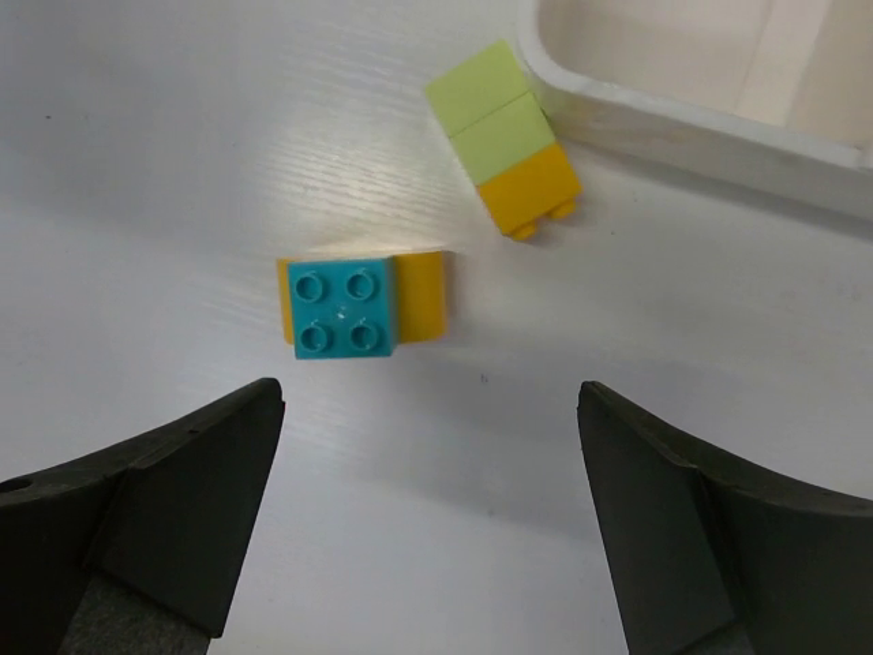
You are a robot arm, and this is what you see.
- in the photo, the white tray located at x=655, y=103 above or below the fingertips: above
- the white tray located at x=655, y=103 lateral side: right
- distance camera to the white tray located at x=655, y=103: 5 inches
